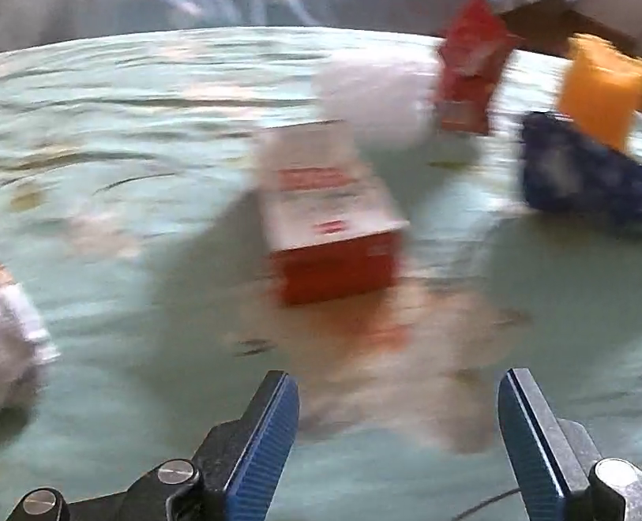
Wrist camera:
Check whether the distance from the camera to pixel 218,334 is below 300 millimetres.
yep

Which object lies further away from the lens, the bed @ 118,149 or pixel 546,429?
bed @ 118,149

Work out how far pixel 101,156 is from the camera's viewpoint. [millimeters] Just the number.
257

I'd like to know the distance between the bed @ 118,149 and pixel 639,307. [millimeters] Just the number.
288

what depth is pixel 639,307 at
[millimeters] Just the number.
192

Identify the one closer to the camera: pixel 484,160 or pixel 59,337.
pixel 59,337

Measure pixel 460,410 to pixel 546,429, straight line. [millimeters] Just the number.
76

